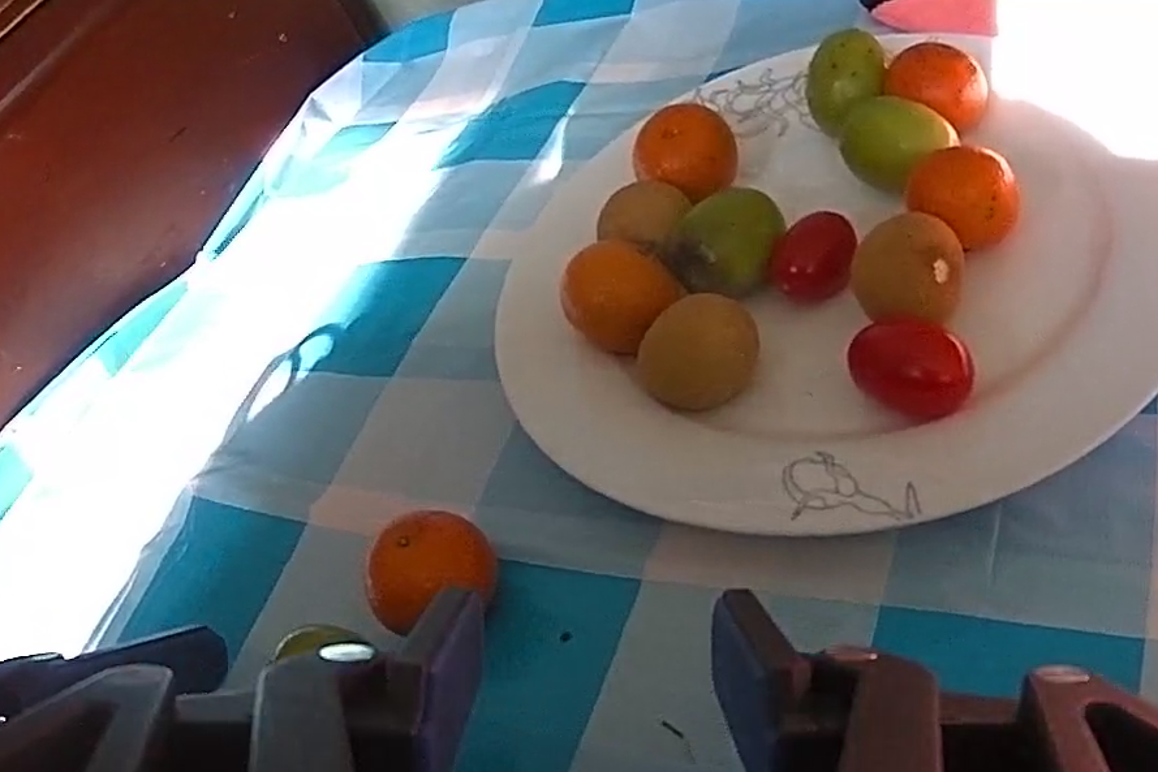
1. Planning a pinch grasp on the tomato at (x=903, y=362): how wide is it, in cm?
2.1 cm.
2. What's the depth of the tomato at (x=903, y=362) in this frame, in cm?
20.6 cm.
